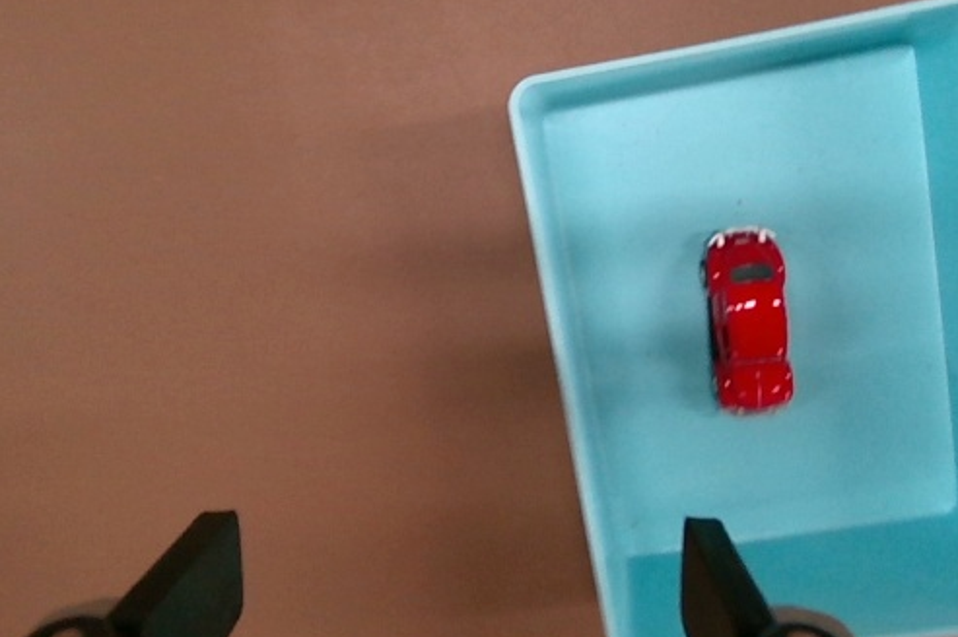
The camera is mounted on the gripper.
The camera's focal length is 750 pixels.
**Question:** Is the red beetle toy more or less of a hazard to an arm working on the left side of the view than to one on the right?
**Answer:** less

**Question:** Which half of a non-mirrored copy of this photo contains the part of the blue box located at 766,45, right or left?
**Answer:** right

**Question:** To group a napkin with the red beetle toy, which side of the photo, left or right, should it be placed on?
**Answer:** right

